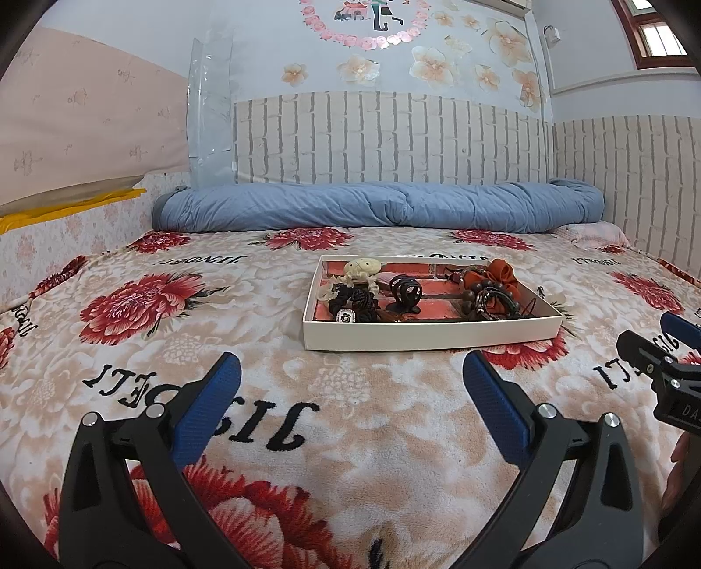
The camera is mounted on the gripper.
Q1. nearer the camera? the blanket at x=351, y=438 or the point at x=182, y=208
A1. blanket at x=351, y=438

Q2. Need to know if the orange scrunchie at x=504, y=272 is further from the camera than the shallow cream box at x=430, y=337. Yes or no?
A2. Yes

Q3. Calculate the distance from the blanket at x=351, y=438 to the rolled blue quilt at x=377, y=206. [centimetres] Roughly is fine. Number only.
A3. 80

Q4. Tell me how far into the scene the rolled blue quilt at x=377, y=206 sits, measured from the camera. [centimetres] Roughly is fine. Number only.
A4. 88

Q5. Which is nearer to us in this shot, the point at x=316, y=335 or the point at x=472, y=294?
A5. point at x=316, y=335

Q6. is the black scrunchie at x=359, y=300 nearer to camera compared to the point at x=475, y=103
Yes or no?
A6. Yes

